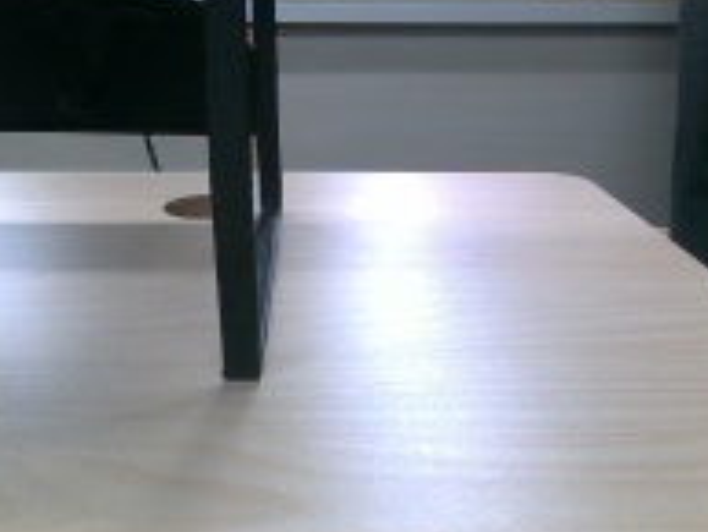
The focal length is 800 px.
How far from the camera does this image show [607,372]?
9.68 inches

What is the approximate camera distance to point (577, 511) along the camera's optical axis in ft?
0.592

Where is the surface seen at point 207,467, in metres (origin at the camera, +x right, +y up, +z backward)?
(-0.035, -0.048, -0.191)

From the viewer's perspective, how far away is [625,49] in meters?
1.511

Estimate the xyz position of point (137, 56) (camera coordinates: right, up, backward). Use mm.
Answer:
(-218, 211, -782)

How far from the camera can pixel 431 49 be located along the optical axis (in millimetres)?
1490

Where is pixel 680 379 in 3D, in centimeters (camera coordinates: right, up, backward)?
(9.5, -3.3, -24.2)

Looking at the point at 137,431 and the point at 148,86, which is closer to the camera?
the point at 137,431

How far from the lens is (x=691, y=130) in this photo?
50.77 inches

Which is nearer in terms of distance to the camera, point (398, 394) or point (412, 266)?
point (398, 394)

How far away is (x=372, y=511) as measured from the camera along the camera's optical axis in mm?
178

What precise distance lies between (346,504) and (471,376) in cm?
7.3

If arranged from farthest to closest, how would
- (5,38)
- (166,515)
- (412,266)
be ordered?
(5,38) > (412,266) > (166,515)

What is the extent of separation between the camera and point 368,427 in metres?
0.211

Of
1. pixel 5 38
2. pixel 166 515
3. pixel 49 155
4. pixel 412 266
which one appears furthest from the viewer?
pixel 49 155

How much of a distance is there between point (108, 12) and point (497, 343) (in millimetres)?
633

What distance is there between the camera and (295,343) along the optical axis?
0.847 ft

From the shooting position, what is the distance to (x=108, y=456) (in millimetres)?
193

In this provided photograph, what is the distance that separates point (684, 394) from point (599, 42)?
1.398 m

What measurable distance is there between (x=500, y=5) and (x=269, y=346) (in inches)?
52.78

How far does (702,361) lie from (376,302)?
0.108 m

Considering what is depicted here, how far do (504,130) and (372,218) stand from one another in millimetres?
1202

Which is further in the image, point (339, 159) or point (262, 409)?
point (339, 159)
